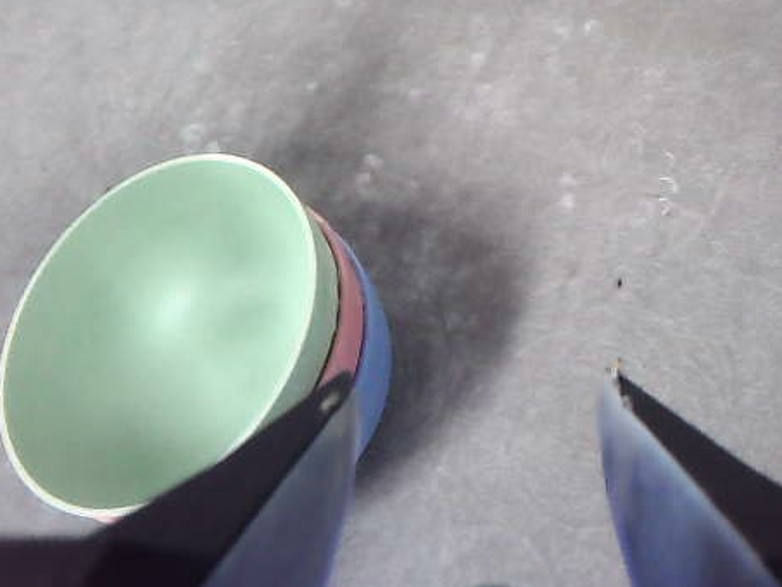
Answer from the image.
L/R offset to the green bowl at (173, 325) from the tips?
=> 14.3 centimeters left.
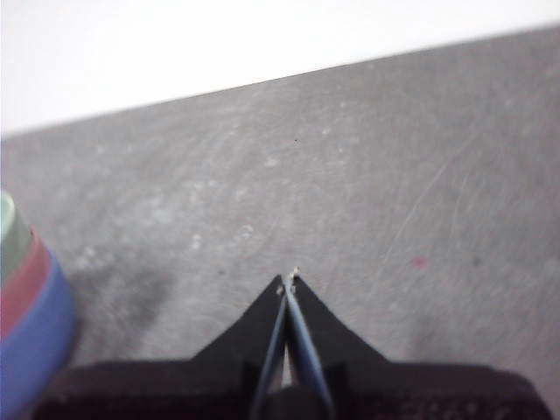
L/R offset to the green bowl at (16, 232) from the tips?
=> 16.6 centimeters left.
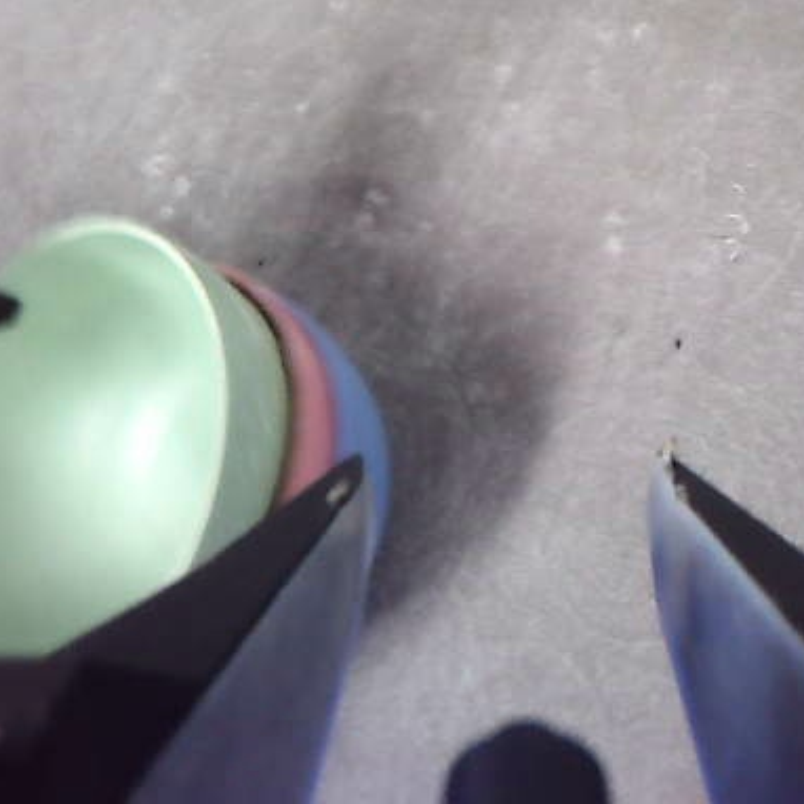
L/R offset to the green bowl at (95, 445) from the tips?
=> 14.7 centimeters left.
